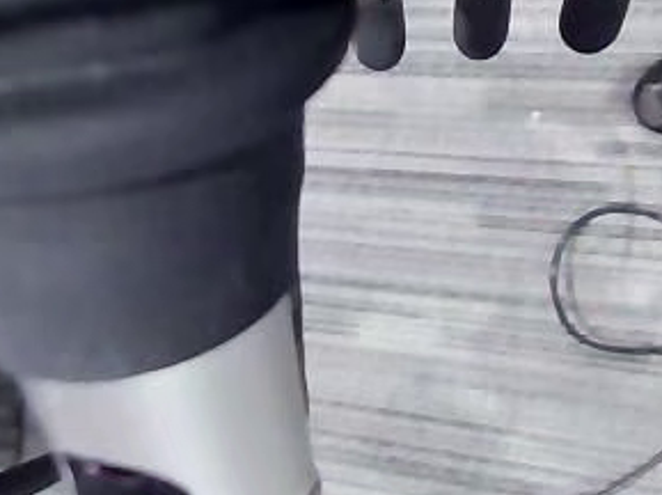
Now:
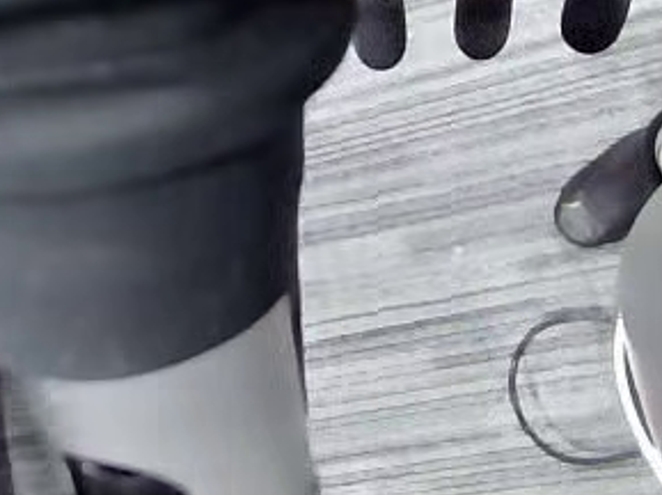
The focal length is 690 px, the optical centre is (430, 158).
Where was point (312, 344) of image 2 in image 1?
[366, 173]
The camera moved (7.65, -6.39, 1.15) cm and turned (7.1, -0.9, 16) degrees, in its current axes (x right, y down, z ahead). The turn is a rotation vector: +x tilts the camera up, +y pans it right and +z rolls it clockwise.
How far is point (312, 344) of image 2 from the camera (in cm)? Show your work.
Match in image 1: (366, 173)
Lens distortion: small
Corrected for the turn = (366, 173) rotated by (-7.1, 0.9, -16) degrees = (395, 274)
Shift in x = 395 − 312 = 83 px
Pixels from centre = 395 − 430 = -35 px
Depth = (focal length × move right − pixels from centre × move ahead) / shift = (690 × 7.65 − (-35) × 1.15) / 83 = (5278.5 − (-40.25)) / 83 = 5318.75 / 83 = 64.1 cm
